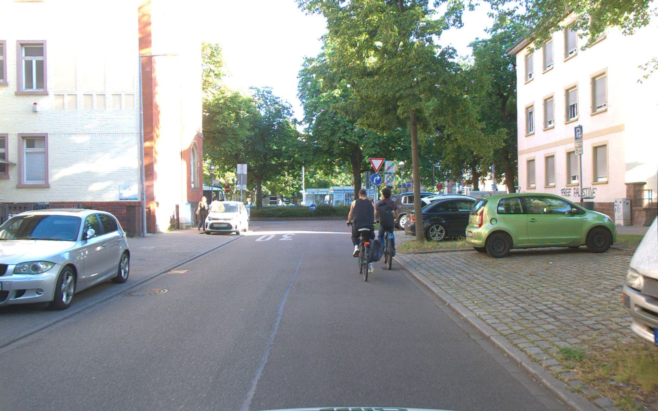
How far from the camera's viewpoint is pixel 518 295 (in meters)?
8.43

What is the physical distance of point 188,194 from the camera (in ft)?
100.0

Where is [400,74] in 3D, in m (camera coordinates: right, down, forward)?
(1.80, -3.32, 15.02)

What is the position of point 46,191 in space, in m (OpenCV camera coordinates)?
(-12.85, -0.44, 24.73)

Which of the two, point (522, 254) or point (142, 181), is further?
point (142, 181)

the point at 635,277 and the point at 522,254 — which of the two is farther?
the point at 522,254

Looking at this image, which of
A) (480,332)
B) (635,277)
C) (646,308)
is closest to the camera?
(646,308)

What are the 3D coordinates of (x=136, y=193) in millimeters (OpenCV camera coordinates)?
(-8931, -366, 25042)

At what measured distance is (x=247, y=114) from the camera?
38.1 metres

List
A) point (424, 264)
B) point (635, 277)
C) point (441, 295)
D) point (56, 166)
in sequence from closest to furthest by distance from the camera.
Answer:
point (635, 277)
point (441, 295)
point (424, 264)
point (56, 166)

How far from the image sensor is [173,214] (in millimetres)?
27861

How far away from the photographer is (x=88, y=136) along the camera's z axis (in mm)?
24982

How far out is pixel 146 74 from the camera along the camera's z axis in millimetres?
24985

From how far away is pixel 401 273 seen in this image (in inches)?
469

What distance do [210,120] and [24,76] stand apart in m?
13.7

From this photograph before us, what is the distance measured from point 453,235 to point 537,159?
50.9 ft

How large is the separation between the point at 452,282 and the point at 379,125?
8291 mm

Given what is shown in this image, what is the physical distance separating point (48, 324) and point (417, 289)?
19.1ft

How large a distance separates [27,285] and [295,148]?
37334mm

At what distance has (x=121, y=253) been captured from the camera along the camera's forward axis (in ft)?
34.7

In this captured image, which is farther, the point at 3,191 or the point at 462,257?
the point at 3,191

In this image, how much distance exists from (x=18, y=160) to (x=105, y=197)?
13.8 ft

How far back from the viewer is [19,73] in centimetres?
2489
